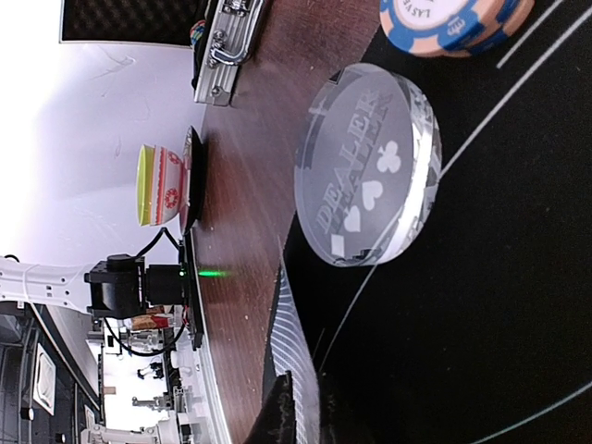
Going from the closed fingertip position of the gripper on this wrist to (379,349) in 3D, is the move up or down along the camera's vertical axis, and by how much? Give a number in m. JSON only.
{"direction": "up", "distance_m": 0.017}

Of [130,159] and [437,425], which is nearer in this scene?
[437,425]

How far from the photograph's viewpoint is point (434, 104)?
69mm

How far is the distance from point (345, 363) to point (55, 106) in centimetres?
56.3

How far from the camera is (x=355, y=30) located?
102 mm

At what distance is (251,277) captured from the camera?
0.198 meters

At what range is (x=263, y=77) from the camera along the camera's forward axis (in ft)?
0.641

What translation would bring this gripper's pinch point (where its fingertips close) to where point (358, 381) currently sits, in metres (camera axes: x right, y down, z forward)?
(0.017, -0.002, -0.001)

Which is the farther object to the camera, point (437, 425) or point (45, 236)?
point (45, 236)

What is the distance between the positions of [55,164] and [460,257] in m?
0.630

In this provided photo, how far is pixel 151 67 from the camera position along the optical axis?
417 millimetres

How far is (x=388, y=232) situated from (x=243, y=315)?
0.533 ft

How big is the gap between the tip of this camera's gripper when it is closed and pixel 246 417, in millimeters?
162

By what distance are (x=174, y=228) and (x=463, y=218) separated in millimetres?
598

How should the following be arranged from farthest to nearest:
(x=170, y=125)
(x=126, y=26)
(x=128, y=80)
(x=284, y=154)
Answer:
(x=170, y=125), (x=128, y=80), (x=126, y=26), (x=284, y=154)

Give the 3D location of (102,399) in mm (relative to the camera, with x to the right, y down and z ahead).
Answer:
(-2104, 1903, 2486)

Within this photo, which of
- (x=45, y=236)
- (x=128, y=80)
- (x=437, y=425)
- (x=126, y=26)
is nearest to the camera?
(x=437, y=425)

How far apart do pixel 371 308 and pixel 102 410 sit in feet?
11.941

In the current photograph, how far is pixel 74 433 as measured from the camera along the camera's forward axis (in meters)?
3.325

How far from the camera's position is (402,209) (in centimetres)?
7.2

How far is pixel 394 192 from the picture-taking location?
0.075m

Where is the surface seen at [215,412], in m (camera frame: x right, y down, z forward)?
(-0.101, 0.230, 0.318)

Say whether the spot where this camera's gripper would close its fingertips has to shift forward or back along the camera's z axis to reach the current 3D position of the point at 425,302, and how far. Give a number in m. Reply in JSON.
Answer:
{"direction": "back", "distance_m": 0.022}

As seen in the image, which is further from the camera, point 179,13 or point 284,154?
point 179,13

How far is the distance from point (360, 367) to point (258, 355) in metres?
0.109

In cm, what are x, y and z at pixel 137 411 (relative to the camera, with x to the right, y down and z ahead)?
(-168.2, 197.3, 251.3)

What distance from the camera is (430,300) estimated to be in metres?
0.069
